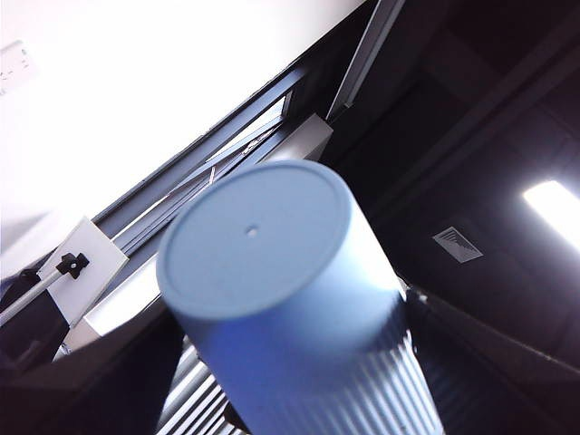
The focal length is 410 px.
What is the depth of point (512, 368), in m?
0.083
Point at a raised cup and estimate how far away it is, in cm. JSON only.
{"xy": [273, 300], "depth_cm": 9.3}
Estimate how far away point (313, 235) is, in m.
0.103
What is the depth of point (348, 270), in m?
0.100
